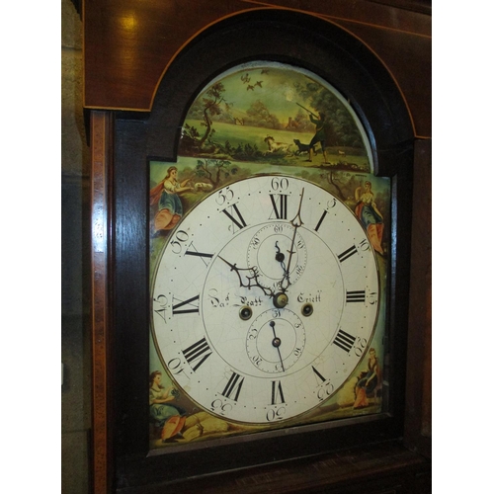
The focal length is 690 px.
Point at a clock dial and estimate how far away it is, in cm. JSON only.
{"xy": [264, 299], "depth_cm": 85.1}
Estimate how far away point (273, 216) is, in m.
0.853
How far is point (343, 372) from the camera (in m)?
0.893
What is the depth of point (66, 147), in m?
0.964
